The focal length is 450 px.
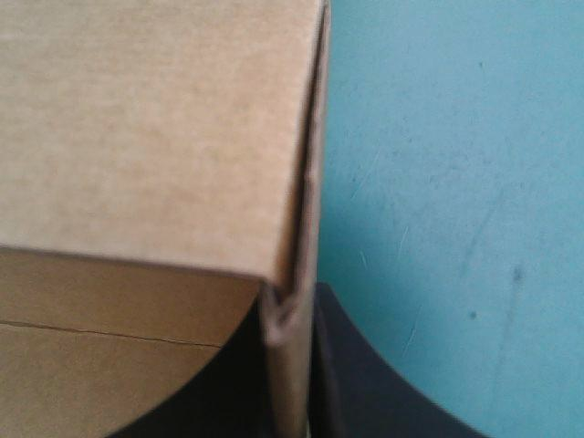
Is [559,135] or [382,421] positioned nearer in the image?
[382,421]

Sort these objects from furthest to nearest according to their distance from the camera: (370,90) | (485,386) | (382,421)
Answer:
(370,90) → (485,386) → (382,421)

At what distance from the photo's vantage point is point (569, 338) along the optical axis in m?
0.273

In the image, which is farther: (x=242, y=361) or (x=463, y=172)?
(x=463, y=172)

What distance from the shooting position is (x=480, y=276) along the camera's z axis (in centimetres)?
28.8

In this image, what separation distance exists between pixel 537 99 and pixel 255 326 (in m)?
0.279

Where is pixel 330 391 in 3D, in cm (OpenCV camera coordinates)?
(0.6, 3.1, 7.2)

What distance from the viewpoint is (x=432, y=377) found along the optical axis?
28.5 cm

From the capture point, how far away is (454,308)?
0.944 ft

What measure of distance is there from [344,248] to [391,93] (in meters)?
0.114

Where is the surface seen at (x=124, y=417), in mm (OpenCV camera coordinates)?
(-82, 109, 225)

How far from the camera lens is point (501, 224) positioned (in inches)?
11.41

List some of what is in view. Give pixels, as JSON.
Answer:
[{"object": "box", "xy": [138, 137]}]

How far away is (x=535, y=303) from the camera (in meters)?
0.279

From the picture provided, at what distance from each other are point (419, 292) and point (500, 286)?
49 mm

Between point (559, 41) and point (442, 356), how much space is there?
220 millimetres

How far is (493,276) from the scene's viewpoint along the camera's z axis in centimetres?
28.6

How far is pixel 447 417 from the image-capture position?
66mm
